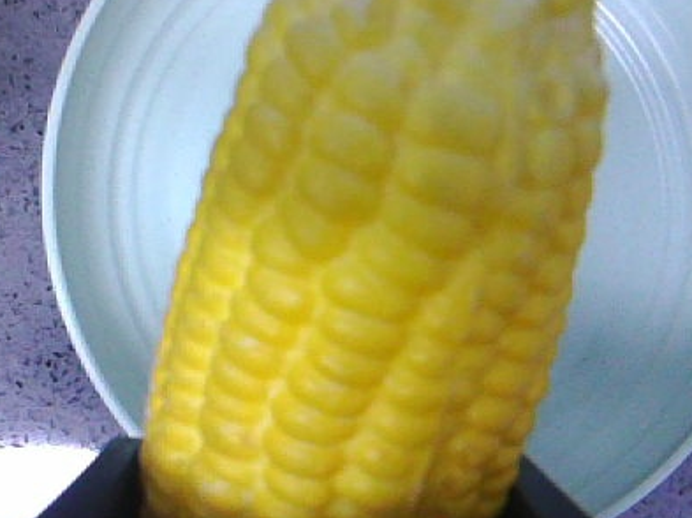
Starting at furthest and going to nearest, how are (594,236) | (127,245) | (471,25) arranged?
(594,236) > (127,245) > (471,25)

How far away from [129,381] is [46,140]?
0.065 m

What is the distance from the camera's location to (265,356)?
3.46 inches

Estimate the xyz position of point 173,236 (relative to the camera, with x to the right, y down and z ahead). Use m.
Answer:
(-0.048, -0.006, 0.243)

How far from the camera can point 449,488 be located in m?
0.096

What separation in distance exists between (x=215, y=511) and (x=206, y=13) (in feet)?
0.588

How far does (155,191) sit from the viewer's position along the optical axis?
243 mm

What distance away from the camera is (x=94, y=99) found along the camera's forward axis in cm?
22.9

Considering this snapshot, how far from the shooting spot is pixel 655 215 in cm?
25.6

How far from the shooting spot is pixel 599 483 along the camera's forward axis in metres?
0.240

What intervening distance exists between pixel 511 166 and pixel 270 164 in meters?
0.023

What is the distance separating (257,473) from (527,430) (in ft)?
0.102

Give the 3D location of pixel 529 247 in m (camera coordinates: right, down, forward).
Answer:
(0.018, -0.001, 0.085)

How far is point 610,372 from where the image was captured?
10.01 inches

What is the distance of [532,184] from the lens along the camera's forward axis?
0.083 metres

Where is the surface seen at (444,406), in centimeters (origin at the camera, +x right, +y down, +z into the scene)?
(1.0, 1.5, 8.9)

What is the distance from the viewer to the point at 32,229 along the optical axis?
245 millimetres

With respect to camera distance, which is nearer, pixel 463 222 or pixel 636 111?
pixel 463 222

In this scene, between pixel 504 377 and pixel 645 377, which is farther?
pixel 645 377

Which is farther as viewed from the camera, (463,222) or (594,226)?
(594,226)

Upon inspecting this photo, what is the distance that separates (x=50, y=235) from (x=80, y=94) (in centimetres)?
3.7

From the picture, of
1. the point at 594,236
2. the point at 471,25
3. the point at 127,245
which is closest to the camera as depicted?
the point at 471,25

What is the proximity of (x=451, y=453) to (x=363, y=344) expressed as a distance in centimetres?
1.8
